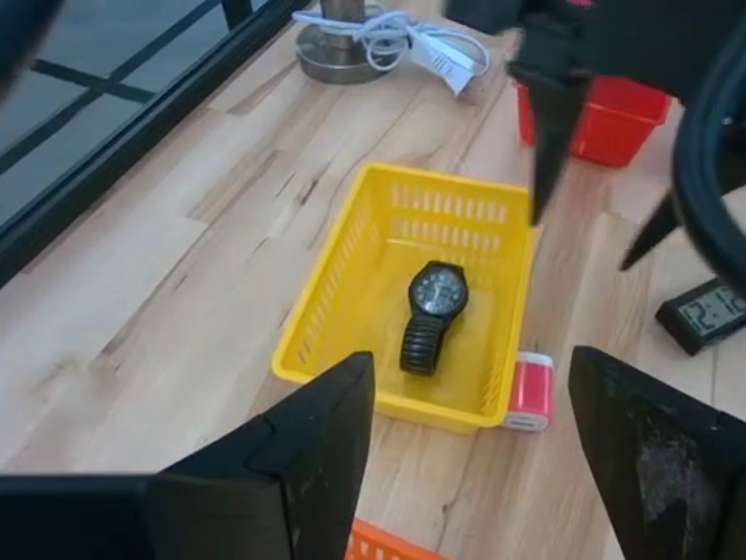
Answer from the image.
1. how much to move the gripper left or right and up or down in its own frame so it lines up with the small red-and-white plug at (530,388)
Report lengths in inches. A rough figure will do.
right by 2; down by 3
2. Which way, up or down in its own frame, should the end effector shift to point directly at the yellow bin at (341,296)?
down
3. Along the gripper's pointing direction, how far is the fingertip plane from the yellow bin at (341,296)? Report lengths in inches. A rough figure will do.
7
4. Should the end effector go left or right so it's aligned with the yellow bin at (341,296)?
left
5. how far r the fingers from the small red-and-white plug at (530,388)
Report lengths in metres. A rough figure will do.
0.16
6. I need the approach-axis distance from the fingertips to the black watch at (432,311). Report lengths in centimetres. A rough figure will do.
18
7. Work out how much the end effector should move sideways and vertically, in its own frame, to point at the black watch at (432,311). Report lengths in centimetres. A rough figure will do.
left by 1; down by 6
